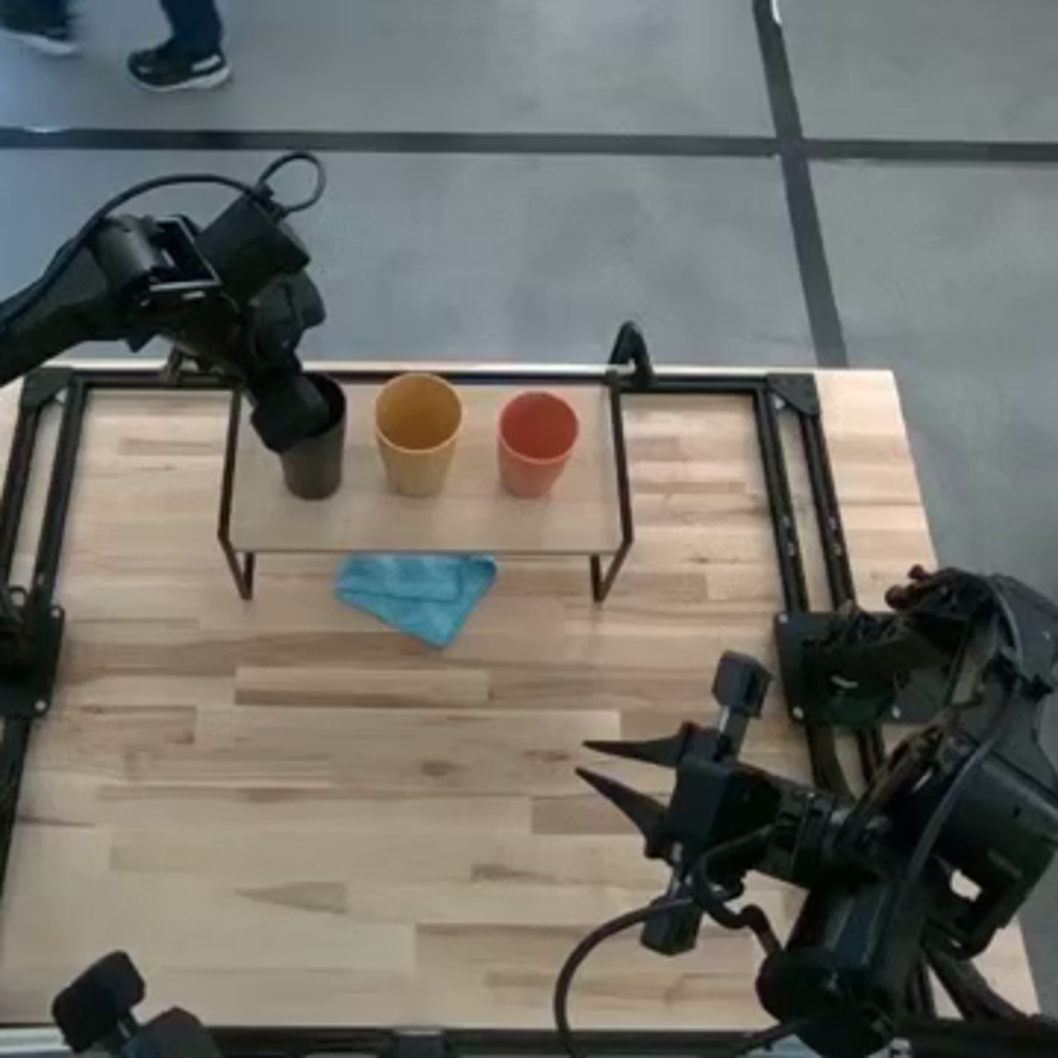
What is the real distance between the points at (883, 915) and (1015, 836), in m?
0.071
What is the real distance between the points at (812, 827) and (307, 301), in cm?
54.3
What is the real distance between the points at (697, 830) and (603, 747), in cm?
11.7
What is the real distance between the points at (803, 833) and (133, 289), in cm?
55.0
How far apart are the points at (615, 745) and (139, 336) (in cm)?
46.2
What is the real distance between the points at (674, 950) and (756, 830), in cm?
8.8
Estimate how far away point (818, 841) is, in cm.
50.7
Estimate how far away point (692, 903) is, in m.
0.536
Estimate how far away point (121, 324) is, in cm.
68.6
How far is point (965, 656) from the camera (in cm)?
56.3
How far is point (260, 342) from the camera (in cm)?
80.0
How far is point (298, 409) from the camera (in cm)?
78.8
